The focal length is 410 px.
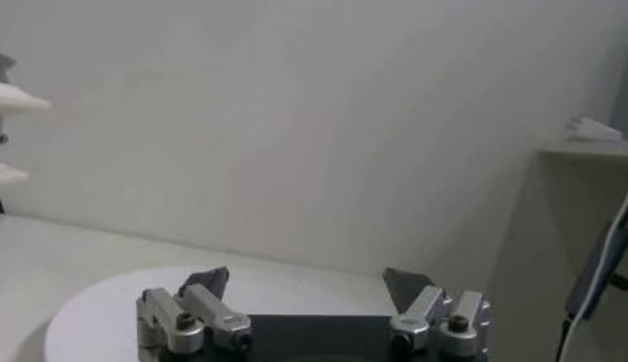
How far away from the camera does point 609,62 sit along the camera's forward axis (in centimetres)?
77.6

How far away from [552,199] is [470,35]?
34.0 centimetres

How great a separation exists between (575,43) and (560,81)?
0.071 metres

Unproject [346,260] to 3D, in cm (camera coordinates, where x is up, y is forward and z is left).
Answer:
(-13.7, 71.2, -5.3)

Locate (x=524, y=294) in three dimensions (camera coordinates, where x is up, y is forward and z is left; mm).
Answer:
(-215, 802, -397)

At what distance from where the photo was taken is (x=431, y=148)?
0.724 metres

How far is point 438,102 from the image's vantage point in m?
0.716

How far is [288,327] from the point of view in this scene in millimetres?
159

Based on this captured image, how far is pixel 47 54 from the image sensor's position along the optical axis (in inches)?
23.18

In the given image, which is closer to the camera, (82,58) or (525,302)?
(82,58)

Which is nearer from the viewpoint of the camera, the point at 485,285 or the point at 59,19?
the point at 59,19

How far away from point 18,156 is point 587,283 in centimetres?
82.3

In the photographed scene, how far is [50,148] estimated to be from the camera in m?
0.601

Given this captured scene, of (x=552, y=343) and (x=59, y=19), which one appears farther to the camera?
(x=552, y=343)

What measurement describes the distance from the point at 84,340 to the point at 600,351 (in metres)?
1.009

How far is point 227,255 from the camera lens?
0.646 meters

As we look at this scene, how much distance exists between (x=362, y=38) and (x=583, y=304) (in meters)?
0.485

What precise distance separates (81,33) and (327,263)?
530 mm

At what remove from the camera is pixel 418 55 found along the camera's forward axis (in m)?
0.696

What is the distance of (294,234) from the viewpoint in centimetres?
68.8

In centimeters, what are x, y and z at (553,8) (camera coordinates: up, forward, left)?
(30.1, 73.7, -41.5)
